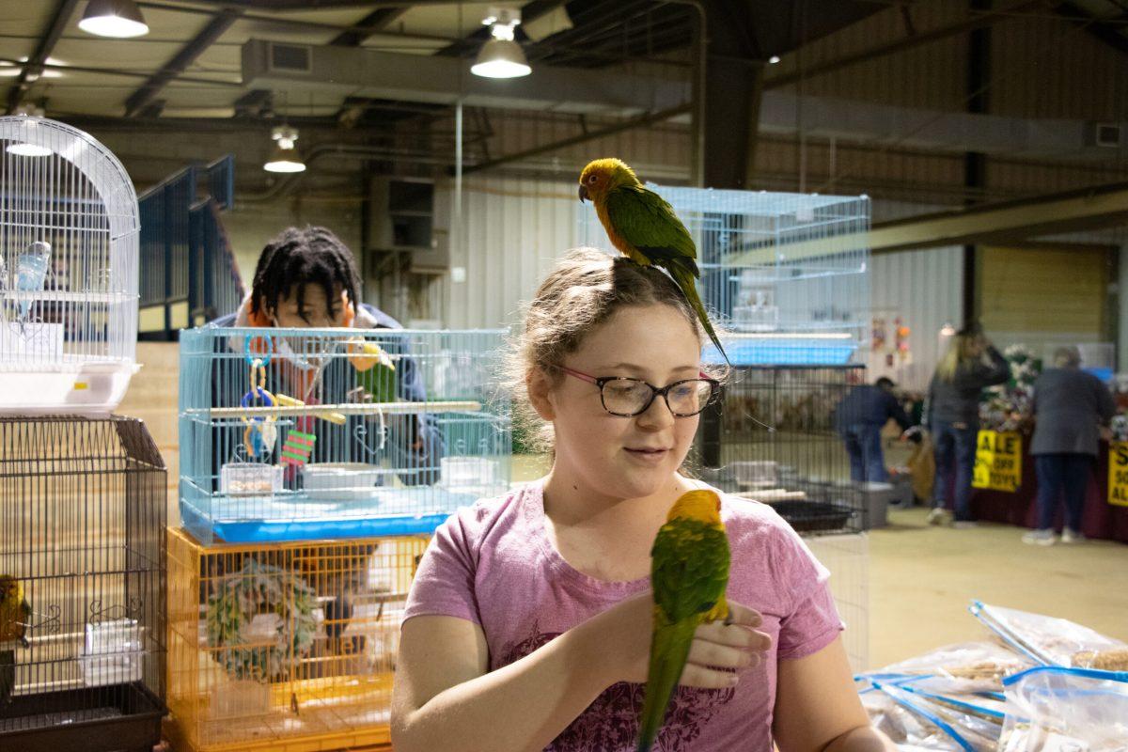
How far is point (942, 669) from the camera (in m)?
1.813
